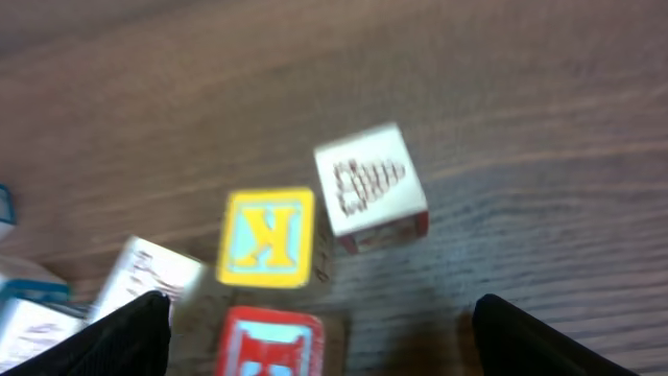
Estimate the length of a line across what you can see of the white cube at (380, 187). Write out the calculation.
Actual size ≈ 3.0 cm
Endpoints: (325, 204), (418, 177)
Size in the image = sqrt((418 - 325)^2 + (204 - 177)^2) = 97 px
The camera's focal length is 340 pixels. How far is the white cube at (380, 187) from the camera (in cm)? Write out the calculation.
Distance = focal length * actual size / size in the image = 340 * 3.0 / 97 = 10.5 cm
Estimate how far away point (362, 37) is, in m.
0.171
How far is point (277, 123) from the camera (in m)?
0.161
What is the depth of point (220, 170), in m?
0.158
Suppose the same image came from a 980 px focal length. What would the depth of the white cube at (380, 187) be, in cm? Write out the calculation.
Distance = focal length * actual size / size in the image = 980 * 3.0 / 97 = 30.3 cm
